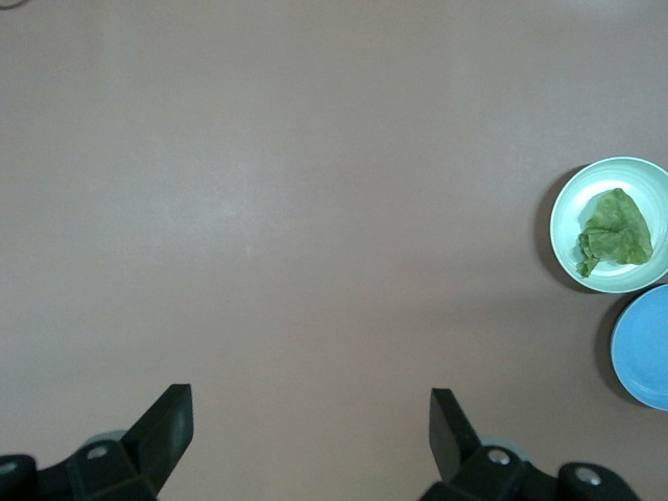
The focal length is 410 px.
- object width the lettuce seen at 616,231: 9.4 cm
- the lettuce seen at 616,231 observed depth: 58.6 cm
